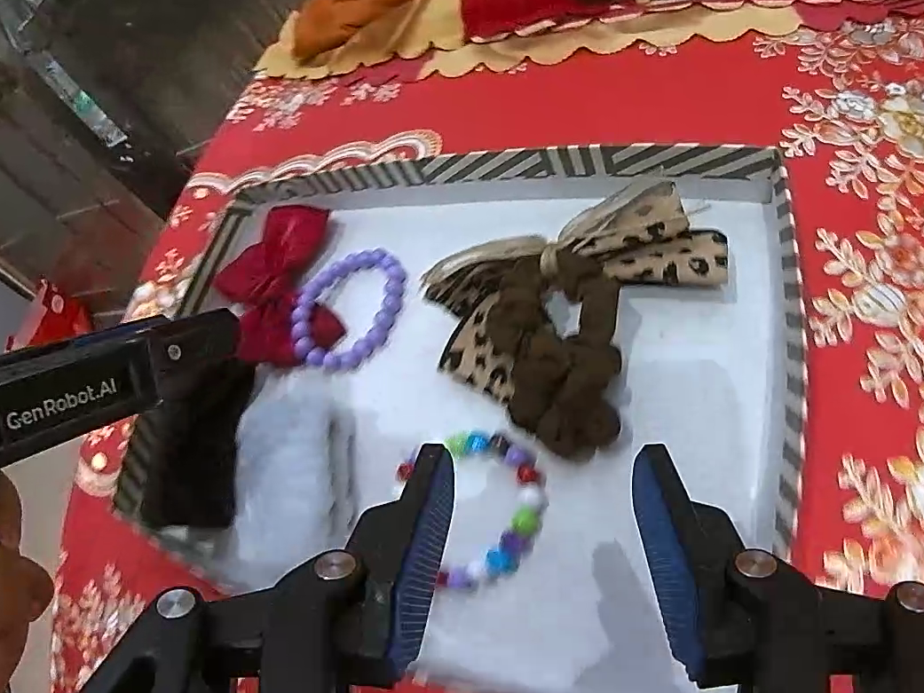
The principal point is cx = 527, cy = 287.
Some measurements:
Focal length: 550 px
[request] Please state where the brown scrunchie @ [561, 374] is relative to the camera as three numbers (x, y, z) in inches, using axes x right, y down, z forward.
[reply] 0.4, 0.8, 8.2
